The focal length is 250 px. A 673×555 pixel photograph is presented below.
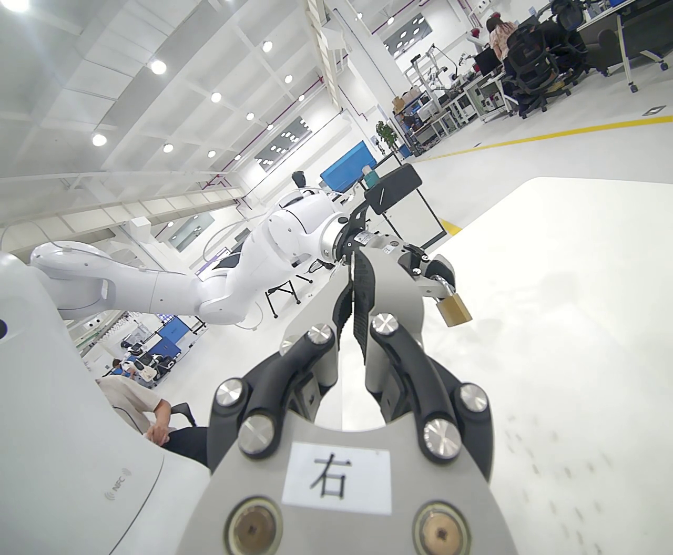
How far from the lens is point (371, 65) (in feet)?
13.953

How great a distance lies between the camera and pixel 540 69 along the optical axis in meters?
2.689

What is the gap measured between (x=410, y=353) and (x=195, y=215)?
19.576ft

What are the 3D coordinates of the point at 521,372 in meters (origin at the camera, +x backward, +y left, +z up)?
(-0.265, -0.204, -0.121)

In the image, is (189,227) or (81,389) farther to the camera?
(189,227)

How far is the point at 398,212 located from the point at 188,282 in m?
1.713

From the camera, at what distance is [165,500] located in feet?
0.975

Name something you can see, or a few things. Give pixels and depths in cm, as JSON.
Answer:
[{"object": "padlock", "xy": [455, 309], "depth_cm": 30.1}]

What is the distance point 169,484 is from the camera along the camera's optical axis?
318 mm

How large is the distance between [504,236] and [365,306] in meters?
0.480

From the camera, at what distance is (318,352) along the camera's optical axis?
8.0 cm

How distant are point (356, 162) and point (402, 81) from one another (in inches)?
136.26

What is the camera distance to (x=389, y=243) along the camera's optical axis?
0.339 meters

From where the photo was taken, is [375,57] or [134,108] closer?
[134,108]

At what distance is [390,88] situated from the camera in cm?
437.6

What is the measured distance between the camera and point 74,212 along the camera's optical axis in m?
3.652

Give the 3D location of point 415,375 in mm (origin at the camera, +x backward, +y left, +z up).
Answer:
(-71, -23, -32)

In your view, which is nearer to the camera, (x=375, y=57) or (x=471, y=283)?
(x=471, y=283)
